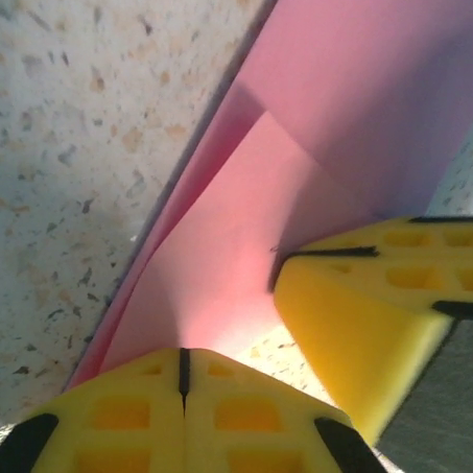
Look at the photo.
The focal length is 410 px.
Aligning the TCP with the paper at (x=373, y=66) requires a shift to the right.
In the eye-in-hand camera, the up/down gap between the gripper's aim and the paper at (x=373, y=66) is 6.2 centimeters up.
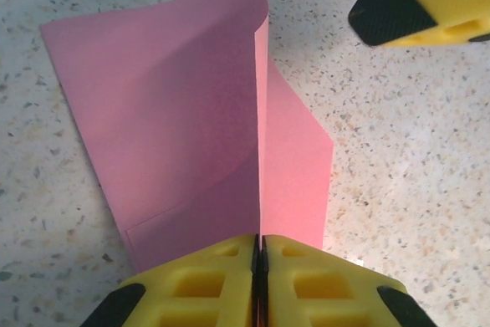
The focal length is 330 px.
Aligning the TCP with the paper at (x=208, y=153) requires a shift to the left.
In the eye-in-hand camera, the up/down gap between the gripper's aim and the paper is 0.3 centimeters up.
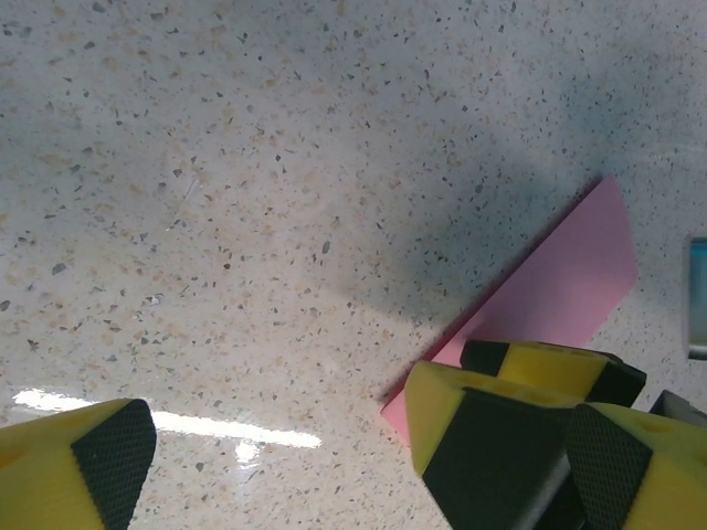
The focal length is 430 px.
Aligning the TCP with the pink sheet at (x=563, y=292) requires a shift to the right.
